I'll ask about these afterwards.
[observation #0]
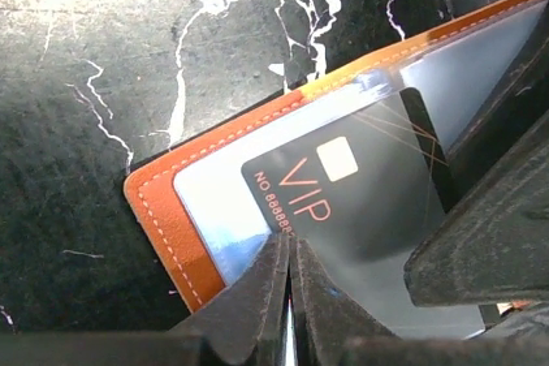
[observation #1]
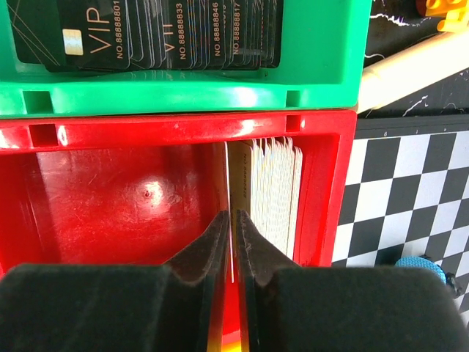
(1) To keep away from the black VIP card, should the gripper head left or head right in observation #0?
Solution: Left
